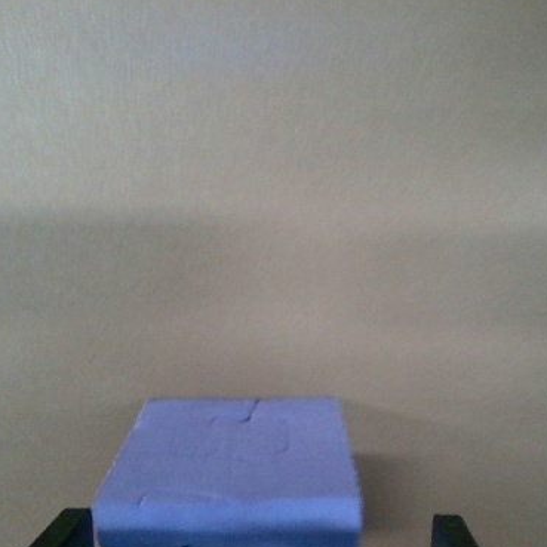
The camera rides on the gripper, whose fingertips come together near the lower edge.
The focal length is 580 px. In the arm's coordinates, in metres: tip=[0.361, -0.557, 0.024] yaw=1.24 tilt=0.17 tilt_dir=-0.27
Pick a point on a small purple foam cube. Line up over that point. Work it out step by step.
Small purple foam cube: pixel (230, 541)
Where the gripper would land: (263, 542)
Error right in the picture ≈ -0.005 m
Error up in the picture ≈ 0.024 m
Picture right, in the arm's axes = (cos(yaw), sin(yaw)) = (cos(1.24), sin(1.24)) = (0.325, 0.946)
Picture up, in the arm's axes = (-sin(yaw), cos(yaw)) = (-0.946, 0.325)
Move = error right · picture right + error up · picture up = -0.005 · (0.325, 0.946) + 0.024 · (-0.946, 0.325) = (-0.024, 0.003) m
New position = tip + move = (0.361, -0.557) + (-0.024, 0.003) = (0.337, -0.554) m
Distance to move = √((-0.024)² + 0.003²) = 0.024 m
Lined up already (within 0.02 m)? 0.024 ≥ 0.02, so no
